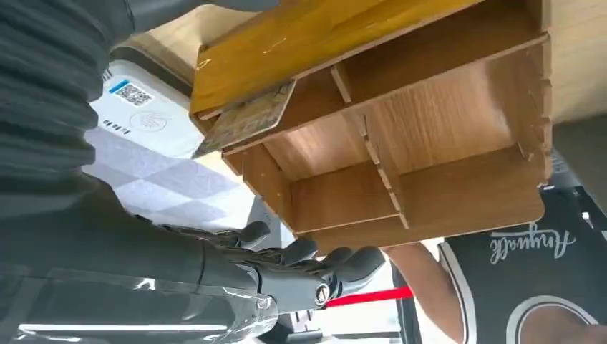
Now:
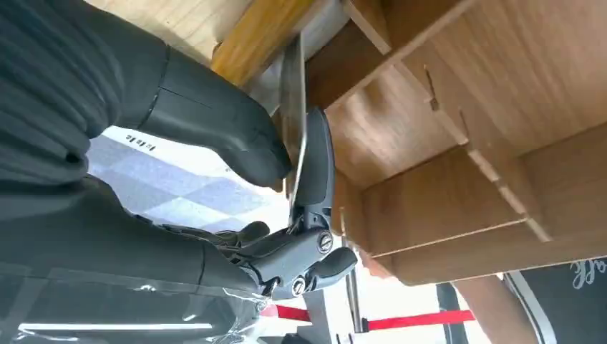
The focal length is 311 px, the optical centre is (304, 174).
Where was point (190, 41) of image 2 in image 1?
[164, 43]
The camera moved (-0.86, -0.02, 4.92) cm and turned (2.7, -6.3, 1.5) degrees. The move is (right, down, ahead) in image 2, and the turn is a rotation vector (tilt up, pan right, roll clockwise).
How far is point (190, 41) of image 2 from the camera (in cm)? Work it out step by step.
In image 1: (164, 43)
Lens distortion: small
Without the rotation = (164, 43) rotated by (-2.7, 6.3, -1.5) degrees = (202, 68)
Shift in y = 68 − 41 = 27 px
Pixels from centre = 68 − 174 = -106 px
Depth = (focal length × move down − pixels from centre × move ahead) ÷ shift = (311 × (-0.02) − (-106) × 4.92) ÷ 27 = (-6.22 − (-521.52)) ÷ 27 = 515.3 ÷ 27 = 19.1 cm
